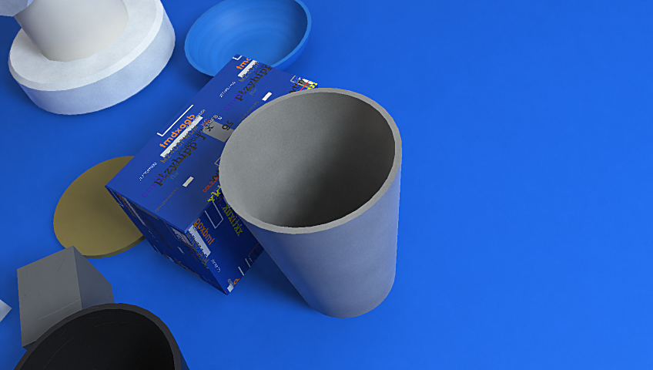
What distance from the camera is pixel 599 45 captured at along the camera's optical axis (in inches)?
17.30

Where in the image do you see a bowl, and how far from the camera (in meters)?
[249,34], 0.513 meters

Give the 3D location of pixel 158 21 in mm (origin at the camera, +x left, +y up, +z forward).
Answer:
(138, 135, 499)

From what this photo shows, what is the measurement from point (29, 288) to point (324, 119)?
7.54 inches

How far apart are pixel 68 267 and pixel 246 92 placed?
14.4 centimetres

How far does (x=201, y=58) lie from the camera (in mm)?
489

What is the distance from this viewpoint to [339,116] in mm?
309

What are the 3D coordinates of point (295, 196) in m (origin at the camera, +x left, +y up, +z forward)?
(0.018, -0.007, 0.345)

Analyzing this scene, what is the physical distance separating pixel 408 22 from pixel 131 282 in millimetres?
292

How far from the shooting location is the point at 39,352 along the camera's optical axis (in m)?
0.285

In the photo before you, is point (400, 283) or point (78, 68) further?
point (78, 68)

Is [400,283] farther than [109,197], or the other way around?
[109,197]

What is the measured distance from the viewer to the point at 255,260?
0.382m

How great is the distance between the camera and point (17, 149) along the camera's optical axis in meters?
0.486

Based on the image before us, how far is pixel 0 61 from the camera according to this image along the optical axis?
0.563 metres

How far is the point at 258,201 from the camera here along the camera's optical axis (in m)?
0.316

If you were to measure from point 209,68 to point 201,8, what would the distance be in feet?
0.334

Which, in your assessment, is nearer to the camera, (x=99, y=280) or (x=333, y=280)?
(x=333, y=280)
